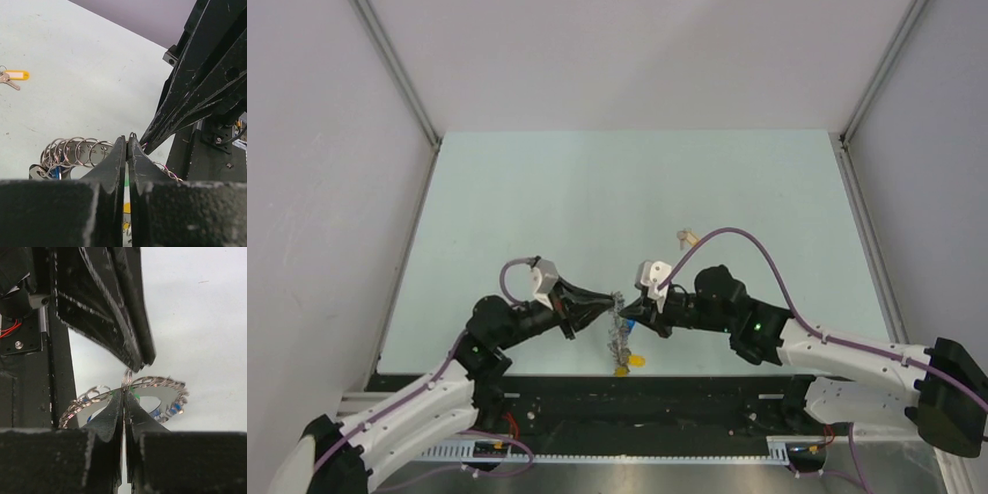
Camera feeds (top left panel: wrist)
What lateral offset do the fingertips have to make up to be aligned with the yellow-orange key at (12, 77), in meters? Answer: Looks like 0.222 meters left.
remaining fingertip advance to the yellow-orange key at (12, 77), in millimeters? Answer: Close to 239 millimeters.
